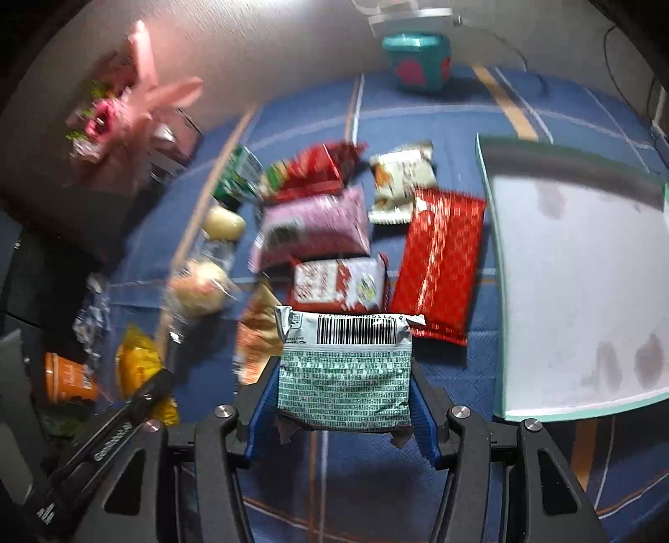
Would you say the spot at pixel (312, 234) is behind the green-and-white packet at (344, 376), depth-wise, from the camera's view? Reply YES or NO.
=> YES
The spot at pixel (225, 245) and the spot at pixel (362, 236): which of them is farther from the lens?
=> The spot at pixel (225, 245)
Estimate how far from the lens the spot at pixel (291, 241) is. I need it in centimetres.
=> 21.2cm
How far does the spot at pixel (352, 353) lie from the point of view of this shot? I need it in centimetres.
=> 10.1cm
